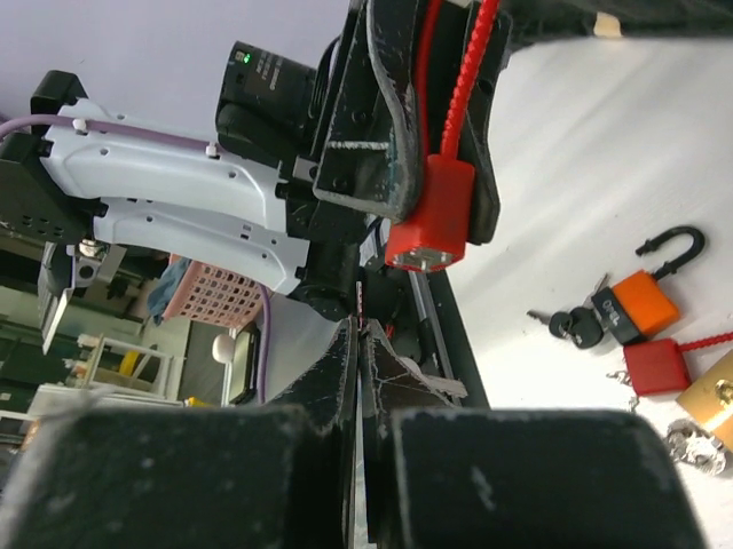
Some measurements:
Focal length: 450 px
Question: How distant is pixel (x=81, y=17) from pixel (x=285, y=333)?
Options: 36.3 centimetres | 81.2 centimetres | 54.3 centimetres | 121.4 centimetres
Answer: 54.3 centimetres

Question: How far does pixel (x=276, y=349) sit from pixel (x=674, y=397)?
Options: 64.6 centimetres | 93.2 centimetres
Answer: 64.6 centimetres

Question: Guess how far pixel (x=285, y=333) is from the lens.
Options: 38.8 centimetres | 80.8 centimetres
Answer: 80.8 centimetres

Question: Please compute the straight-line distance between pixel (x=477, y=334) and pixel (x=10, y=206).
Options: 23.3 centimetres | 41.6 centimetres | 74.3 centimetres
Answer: 41.6 centimetres

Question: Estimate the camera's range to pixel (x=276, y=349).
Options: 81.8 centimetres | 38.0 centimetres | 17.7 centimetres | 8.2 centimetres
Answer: 81.8 centimetres

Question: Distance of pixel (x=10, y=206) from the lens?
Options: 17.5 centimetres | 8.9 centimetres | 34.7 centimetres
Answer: 34.7 centimetres

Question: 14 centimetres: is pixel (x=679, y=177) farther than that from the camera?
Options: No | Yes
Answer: Yes

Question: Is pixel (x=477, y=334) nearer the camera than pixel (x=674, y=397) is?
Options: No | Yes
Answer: No

